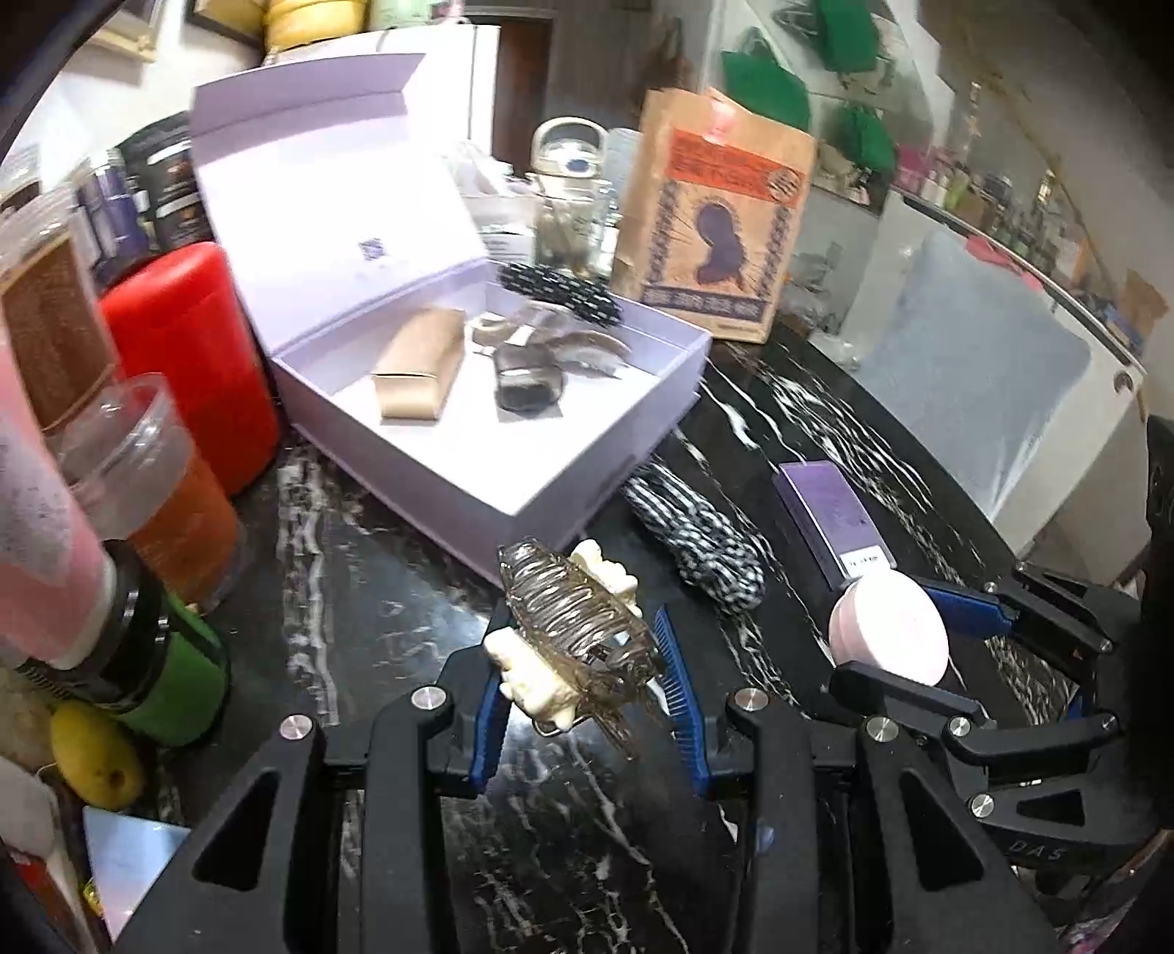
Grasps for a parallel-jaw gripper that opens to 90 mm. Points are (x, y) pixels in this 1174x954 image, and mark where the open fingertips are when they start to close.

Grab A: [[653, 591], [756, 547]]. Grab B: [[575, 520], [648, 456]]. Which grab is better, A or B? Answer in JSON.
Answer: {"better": "A", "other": "slips"}

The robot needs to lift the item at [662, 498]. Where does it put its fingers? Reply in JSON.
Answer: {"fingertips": [[655, 596], [744, 534]]}

